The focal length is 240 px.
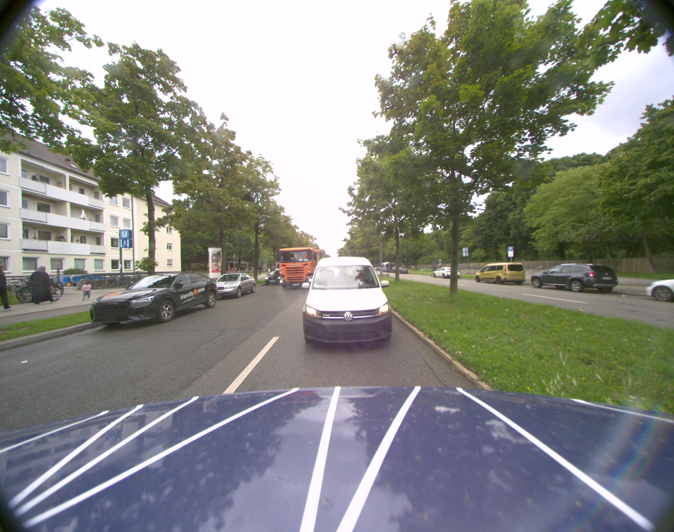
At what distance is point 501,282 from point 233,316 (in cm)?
2056

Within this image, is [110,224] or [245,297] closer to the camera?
[245,297]

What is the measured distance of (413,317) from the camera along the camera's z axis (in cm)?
646

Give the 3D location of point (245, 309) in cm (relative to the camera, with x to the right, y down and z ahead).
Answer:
(-393, 172, 1000)

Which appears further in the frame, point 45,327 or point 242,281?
point 242,281

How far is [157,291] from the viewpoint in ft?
25.0

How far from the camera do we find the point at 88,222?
92.2ft

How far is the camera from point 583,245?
81.9ft

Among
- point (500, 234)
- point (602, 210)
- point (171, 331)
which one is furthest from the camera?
point (500, 234)

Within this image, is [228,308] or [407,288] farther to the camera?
[407,288]

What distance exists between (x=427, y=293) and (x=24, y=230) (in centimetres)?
3591

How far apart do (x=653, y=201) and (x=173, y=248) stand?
56156mm

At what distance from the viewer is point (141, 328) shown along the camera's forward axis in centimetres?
738

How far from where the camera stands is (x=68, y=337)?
647 centimetres

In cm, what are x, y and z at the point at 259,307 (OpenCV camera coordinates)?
(-344, 169, 1037)

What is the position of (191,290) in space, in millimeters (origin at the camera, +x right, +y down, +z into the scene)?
(-5397, 807, 8684)

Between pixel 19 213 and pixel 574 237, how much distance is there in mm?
54109

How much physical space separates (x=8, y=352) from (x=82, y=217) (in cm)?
3244

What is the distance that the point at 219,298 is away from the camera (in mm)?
12302

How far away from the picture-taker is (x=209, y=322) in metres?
7.79

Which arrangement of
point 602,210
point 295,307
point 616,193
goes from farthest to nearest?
point 602,210, point 616,193, point 295,307

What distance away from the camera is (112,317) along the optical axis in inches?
252

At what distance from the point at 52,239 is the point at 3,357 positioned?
31.9m
